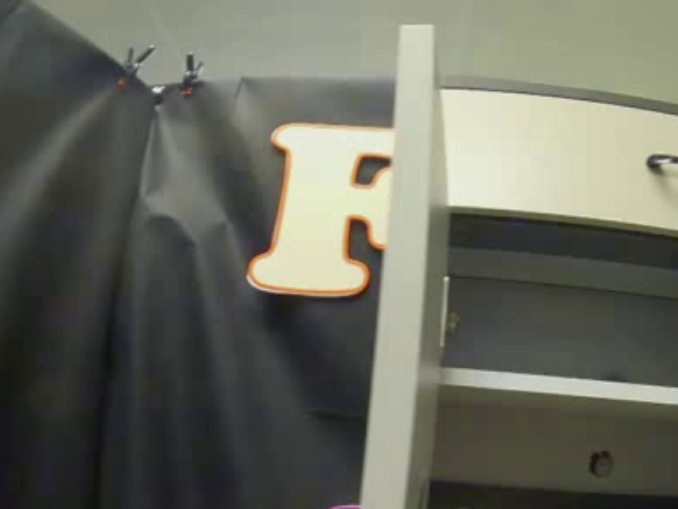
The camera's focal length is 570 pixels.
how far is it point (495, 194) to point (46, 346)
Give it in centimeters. 49.7 centimeters
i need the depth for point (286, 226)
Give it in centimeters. 73.2 centimeters
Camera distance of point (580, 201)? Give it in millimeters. 395 millimeters
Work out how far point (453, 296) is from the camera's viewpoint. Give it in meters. 0.631 meters
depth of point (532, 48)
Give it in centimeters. 163.4 centimeters
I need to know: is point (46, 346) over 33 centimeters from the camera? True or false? true
